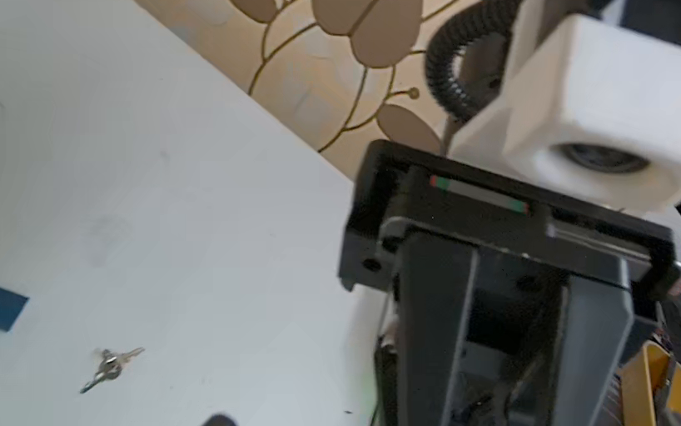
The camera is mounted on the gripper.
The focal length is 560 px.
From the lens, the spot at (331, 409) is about 0.567 m away.
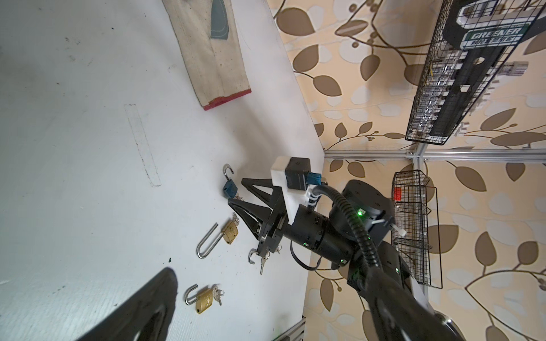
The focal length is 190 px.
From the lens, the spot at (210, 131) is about 0.300 m away.
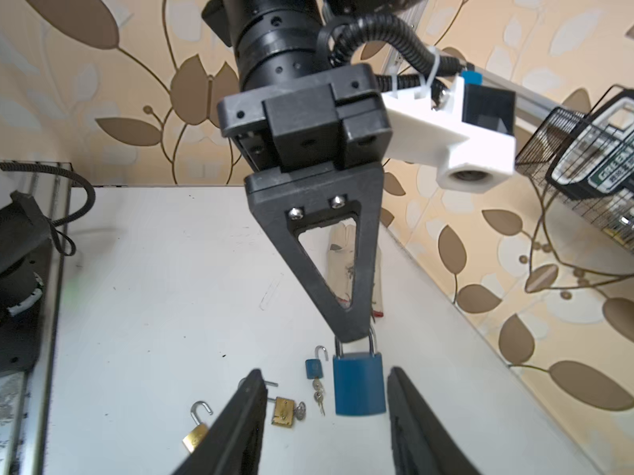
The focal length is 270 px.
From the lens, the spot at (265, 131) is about 0.109 m away.
